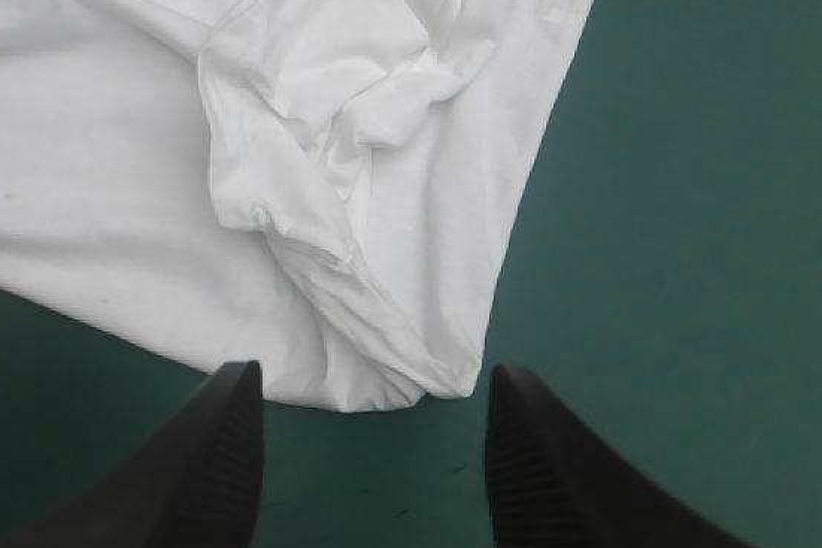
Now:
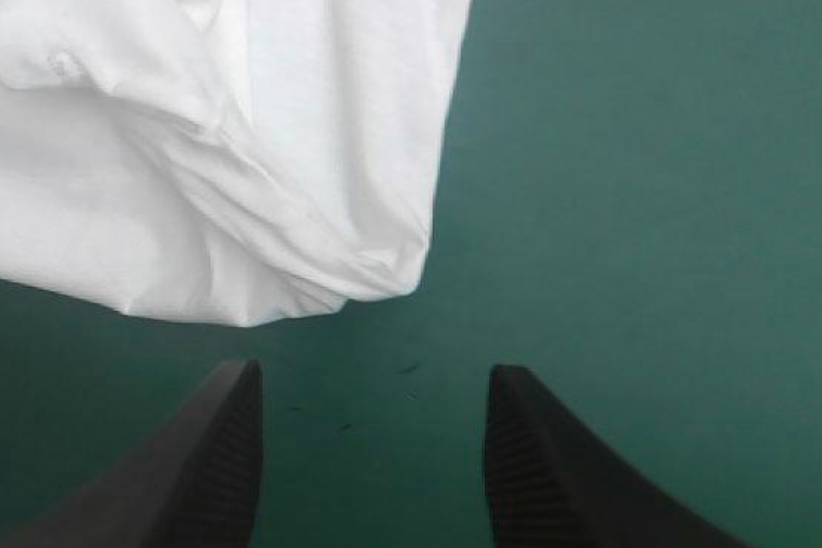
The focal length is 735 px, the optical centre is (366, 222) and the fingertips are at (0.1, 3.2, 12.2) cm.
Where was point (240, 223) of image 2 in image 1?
[355, 328]
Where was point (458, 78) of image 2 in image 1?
[508, 254]
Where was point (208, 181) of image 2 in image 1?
[337, 297]
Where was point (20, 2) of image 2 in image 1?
[239, 175]
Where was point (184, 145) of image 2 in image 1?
[323, 273]
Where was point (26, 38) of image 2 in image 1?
[239, 196]
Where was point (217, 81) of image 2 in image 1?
[350, 233]
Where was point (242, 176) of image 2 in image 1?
[360, 296]
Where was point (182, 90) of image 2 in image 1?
[330, 235]
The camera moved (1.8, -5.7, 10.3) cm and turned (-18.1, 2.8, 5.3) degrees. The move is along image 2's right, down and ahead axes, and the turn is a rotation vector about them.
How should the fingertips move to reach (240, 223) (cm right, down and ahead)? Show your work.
In image 1: (355, 328)
Lens distortion: small
With the camera's turn undone = (355, 328) rotated by (18.1, -2.8, -5.3) degrees = (318, 96)
Parallax in y = 96 - 223 = -127 px
Pixels from centre = 96 - 222 = -126 px
Depth = (focal length · move down - pixels from centre · move ahead) / parallax = (735 · (-5.7) - (-126) · 10.3) / (-127) = (-4189.5 - (-1297.8)) / (-127) = -2891.7 / (-127) = 22.8 cm
Right of the camera = (x - centre x) · depth / focal length = (240 - 366) · 22.8 / 735 = -3.9 cm
Down from the camera = (y - centre y) · depth / focal length = (223 - 222) · 22.8 / 735 = 0.0 cm
Offset = (right, down, depth) - fingertips = (-3.9, 0.0, 22.8) - (0.1, 3.2, 12.2) = (-4.0, -3.2, 10.6) cm
Would closing now pinch that exact spot? no
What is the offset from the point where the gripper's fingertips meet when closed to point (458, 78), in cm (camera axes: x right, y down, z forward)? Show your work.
In image 1: (508, 254)
Lens distortion: small
With the camera's turn undone = (508, 254) rotated by (18.1, -2.8, -5.3) degrees = (467, 5)
Parallax in y = 5 - 78 = -73 px
Pixels from centre = 5 - 222 = -217 px
Depth = (focal length · move down - pixels from centre · move ahead) / parallax = (735 · (-5.7) - (-217) · 10.3) / (-73) = (-4189.5 - (-2235.1)) / (-73) = -1954.4 / (-73) = 26.8 cm
Right of the camera = (x - centre x) · depth / focal length = (458 - 366) · 26.8 / 735 = 3.4 cm
Down from the camera = (y - centre y) · depth / focal length = (78 - 222) · 26.8 / 735 = -5.3 cm
Offset = (right, down, depth) - fingertips = (3.4, -5.3, 26.8) - (0.1, 3.2, 12.2) = (3.3, -8.5, 14.6) cm
Would closing now pinch that exact spot? no
